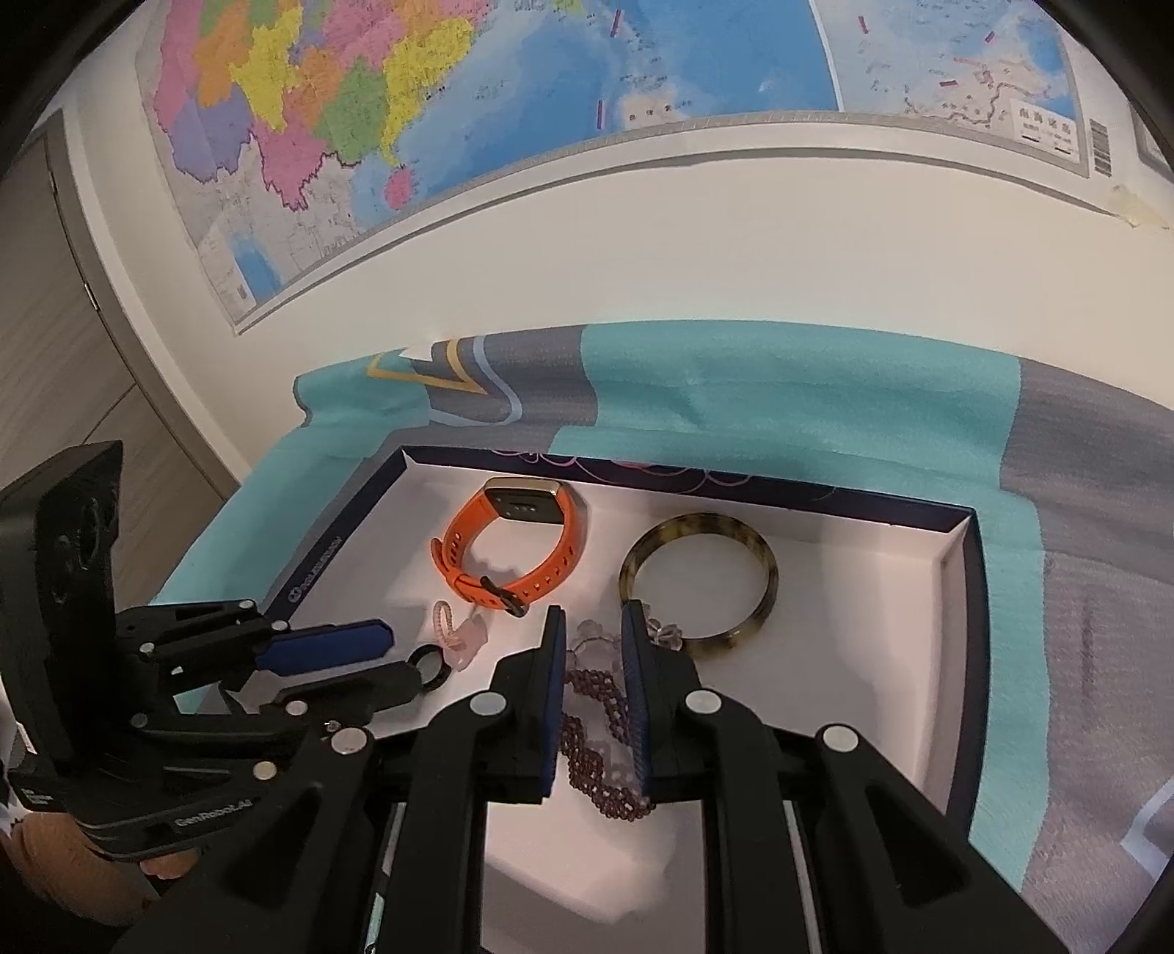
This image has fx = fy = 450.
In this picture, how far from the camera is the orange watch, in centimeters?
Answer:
20.7 cm
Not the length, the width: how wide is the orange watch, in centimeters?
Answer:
6.5 cm
